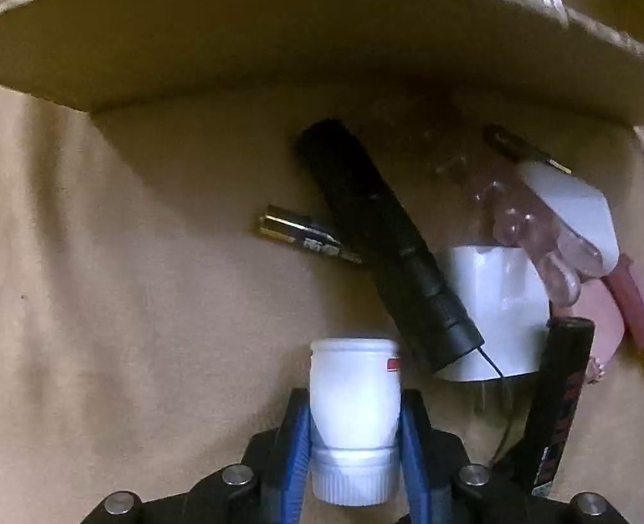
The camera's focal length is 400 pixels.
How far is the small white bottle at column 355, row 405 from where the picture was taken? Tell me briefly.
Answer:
Around 9.9 cm.
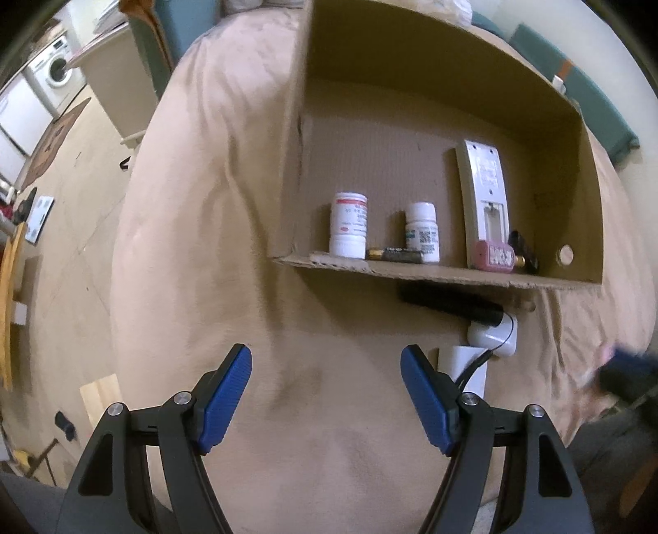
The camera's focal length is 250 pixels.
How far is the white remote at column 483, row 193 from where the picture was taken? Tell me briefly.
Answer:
Around 18.8 cm.
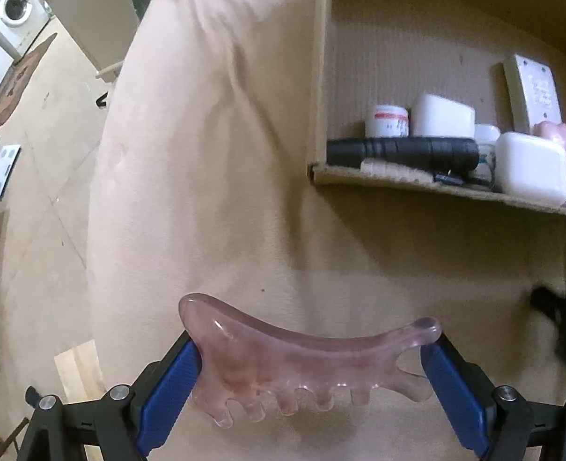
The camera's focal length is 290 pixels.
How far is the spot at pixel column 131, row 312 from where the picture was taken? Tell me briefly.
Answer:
Around 16.6 cm.
